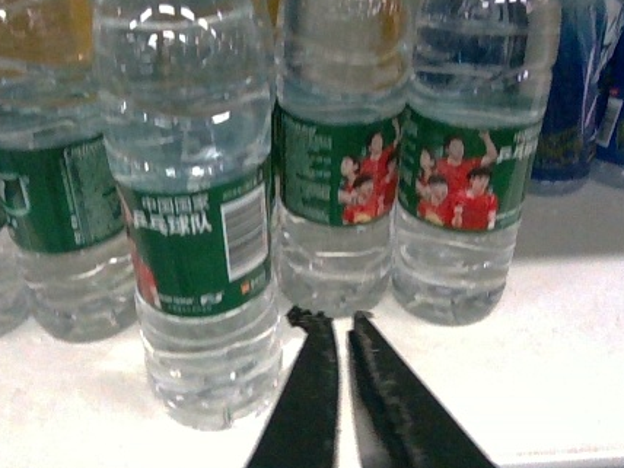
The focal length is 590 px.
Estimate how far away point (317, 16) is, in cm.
24.1
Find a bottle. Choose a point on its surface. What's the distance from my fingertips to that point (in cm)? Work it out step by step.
Where the fingertips would meet: pixel (332, 329), depth: about 10.1 cm
Bottle: pixel (489, 19), depth: about 23.8 cm
Forward = object depth - fingertip depth = 23.8 - 10.1 = 13.7 cm
Right of the fingertips: about 7.6 cm
Down from the fingertips: about -9.6 cm
Total distance = sqrt(forward^2 + right^2 + down^2) = sqrt(13.7^2 + 7.6^2 + (-9.6)^2) = 18.4 cm
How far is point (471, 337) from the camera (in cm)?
30.4
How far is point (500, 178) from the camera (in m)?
0.261
